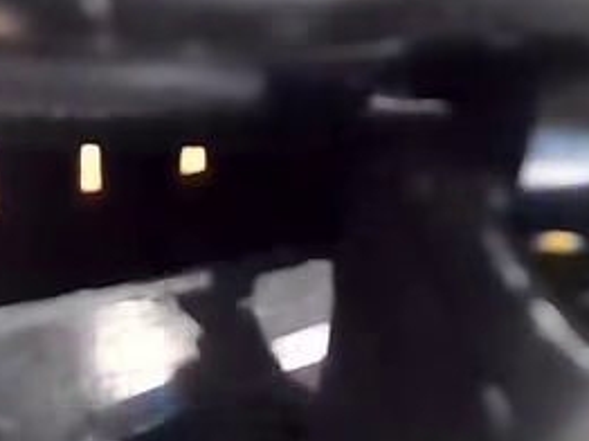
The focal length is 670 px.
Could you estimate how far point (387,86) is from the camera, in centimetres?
5.8 cm
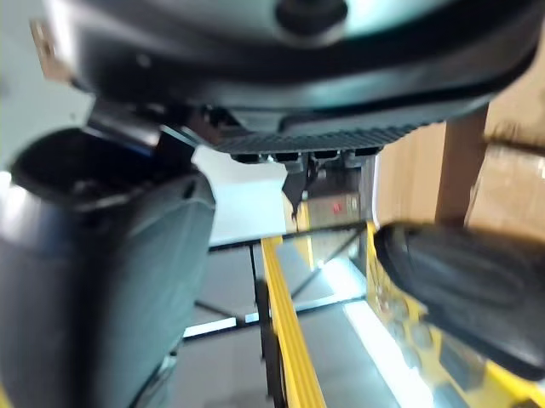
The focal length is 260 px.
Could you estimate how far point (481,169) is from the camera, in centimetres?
27.5 cm
